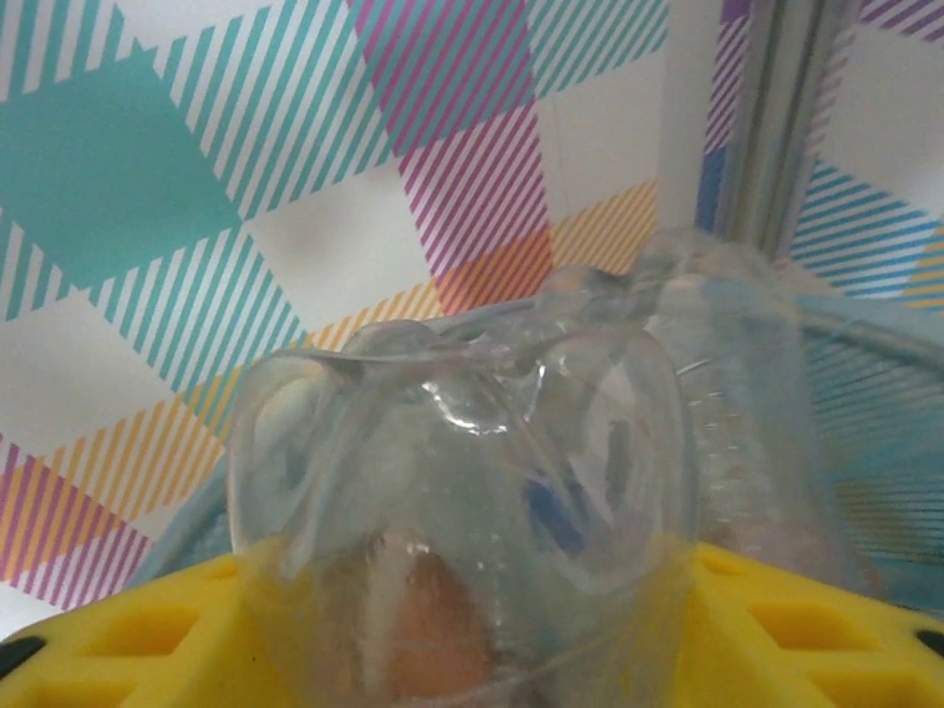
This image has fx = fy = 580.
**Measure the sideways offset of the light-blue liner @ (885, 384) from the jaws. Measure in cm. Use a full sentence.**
Seen from the wrist camera, the light-blue liner @ (885, 384) is offset from the fingertips by 12.1 centimeters to the right.

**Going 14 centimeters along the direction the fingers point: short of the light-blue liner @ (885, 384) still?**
No.

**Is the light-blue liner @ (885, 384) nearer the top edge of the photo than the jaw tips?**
Yes.

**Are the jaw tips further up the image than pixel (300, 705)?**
Yes.

